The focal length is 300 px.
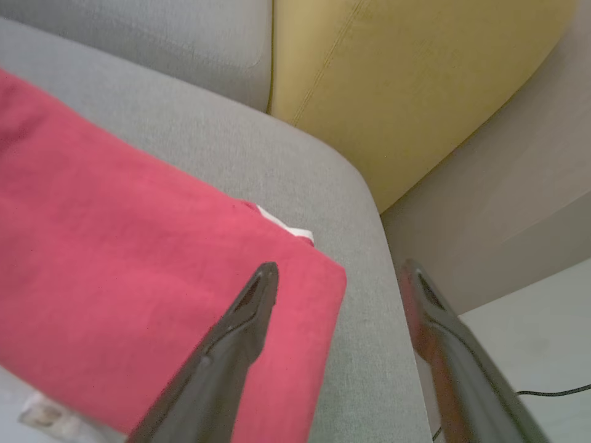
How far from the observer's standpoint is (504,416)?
0.158ft

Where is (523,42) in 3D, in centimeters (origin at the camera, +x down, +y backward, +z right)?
(-24.3, -38.2, 30.4)

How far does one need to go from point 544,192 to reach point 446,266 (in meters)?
0.205

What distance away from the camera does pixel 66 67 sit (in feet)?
0.978

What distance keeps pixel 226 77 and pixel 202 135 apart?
8.33 inches

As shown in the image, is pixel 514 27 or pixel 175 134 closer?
pixel 175 134

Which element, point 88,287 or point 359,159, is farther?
point 359,159

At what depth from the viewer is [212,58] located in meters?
0.467

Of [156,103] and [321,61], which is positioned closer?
[156,103]

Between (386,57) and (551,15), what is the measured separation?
9.29 inches

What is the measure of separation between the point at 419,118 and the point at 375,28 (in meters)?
0.145

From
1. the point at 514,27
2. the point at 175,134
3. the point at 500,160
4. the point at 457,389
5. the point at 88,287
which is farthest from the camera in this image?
the point at 500,160

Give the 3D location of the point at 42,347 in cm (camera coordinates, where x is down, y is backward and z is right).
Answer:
(5.2, -13.0, -10.3)

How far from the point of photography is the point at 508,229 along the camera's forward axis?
44.5 centimetres

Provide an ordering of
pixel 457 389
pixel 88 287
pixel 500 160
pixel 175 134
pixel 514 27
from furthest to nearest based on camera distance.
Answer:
pixel 500 160, pixel 514 27, pixel 175 134, pixel 88 287, pixel 457 389

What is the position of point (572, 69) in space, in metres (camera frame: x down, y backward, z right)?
(-0.228, -0.407, 0.408)

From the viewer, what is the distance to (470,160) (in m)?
0.528

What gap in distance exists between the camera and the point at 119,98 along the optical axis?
0.301 m

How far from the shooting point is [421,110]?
43.8cm

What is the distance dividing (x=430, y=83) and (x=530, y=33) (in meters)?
0.147

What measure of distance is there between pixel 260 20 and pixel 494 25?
416 mm

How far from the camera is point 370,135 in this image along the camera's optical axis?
1.521 ft

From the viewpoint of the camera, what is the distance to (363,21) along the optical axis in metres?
0.367
